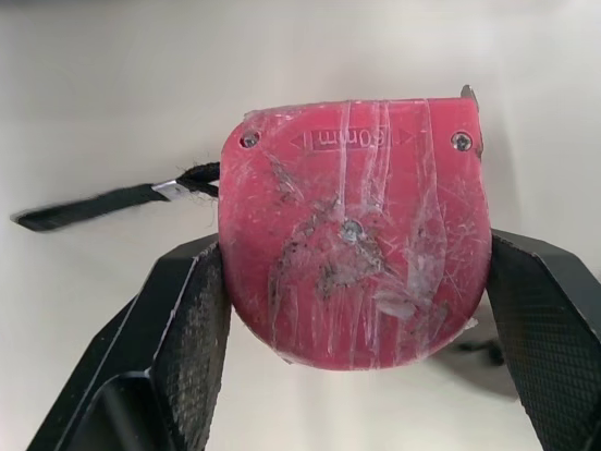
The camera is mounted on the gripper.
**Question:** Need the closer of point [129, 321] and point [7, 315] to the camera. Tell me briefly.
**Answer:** point [129, 321]

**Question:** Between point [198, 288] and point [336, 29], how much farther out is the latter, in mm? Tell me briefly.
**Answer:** 54 mm.

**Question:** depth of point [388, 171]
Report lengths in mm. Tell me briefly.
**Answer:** Roughly 88 mm.

